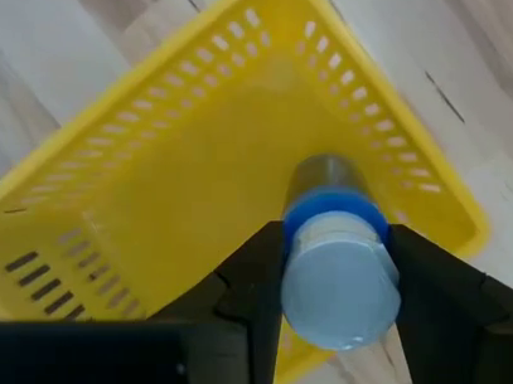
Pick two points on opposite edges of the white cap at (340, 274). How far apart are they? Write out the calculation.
Real span ≈ 3.1 cm
Edge pixels: (340, 212), (340, 349)
Span in the image = 349 − 212 = 137 px
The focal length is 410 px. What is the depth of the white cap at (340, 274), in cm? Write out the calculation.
Depth = focal length × real span ÷ span in the image = 410 × 3.1 ÷ 137 = 9.3 cm
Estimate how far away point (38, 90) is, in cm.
18.7
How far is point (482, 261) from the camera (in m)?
0.19
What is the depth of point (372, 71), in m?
0.12
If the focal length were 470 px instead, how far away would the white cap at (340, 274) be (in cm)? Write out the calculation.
Depth = focal length × real span ÷ span in the image = 470 × 3.1 ÷ 137 = 10.6 cm
